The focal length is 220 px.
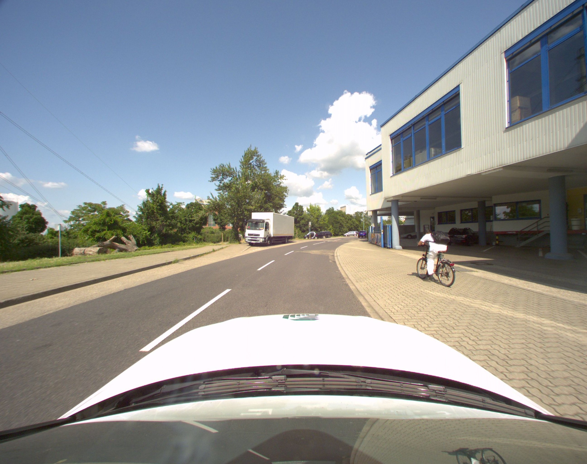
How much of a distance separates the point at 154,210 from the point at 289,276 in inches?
1202

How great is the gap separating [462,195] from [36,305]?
939 inches

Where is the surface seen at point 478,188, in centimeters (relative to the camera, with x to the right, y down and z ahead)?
(1274, -292, 1545)

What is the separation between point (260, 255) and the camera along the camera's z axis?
14413 millimetres

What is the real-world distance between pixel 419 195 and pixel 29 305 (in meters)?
21.0

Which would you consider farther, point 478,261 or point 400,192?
point 400,192

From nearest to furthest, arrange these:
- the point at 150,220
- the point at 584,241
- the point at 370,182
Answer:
the point at 584,241 < the point at 370,182 < the point at 150,220

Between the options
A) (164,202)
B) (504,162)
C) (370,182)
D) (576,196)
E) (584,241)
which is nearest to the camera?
(504,162)

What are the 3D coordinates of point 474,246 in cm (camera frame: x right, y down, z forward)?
(1632, 142, 2022)

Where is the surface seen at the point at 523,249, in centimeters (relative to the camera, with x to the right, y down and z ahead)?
(1624, 135, 1576)

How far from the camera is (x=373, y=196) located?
2579 centimetres

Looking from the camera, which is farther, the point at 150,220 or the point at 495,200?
the point at 150,220

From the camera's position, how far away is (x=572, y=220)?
48.9ft

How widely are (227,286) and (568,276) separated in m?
11.0

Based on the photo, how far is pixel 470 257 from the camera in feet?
40.0

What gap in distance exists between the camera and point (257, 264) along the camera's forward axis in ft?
35.2

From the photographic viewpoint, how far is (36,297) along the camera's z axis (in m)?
5.06

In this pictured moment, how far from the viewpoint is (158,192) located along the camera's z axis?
3177 centimetres

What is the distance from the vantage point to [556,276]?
7.18m

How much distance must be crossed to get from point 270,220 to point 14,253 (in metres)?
21.7

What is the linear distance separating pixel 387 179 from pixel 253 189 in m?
17.9

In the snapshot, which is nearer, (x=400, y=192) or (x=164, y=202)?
(x=400, y=192)

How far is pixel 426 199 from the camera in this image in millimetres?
18503
